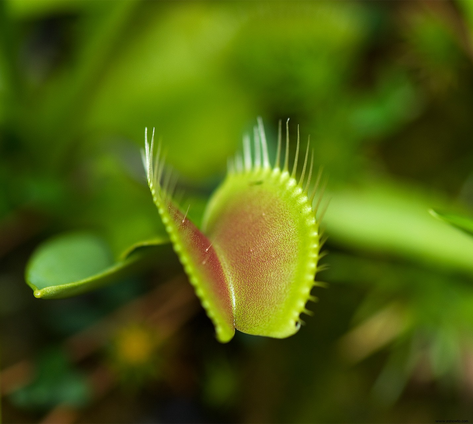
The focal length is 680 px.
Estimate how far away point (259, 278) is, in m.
0.078
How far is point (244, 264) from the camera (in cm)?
8.0
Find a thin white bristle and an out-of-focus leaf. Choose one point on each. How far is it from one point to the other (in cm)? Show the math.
Thin white bristle: pixel (296, 155), depth ≈ 8.1 cm
Out-of-focus leaf: pixel (77, 265), depth ≈ 9.5 cm
Difference in the image plane ≈ 3.3 cm
Depth difference = 9.5 − 8.1 = 1.4 cm
Distance = √(difference in the image plane² + depth difference²) = √(3.3² + 1.4²) = 3.6 cm
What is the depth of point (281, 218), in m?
0.080
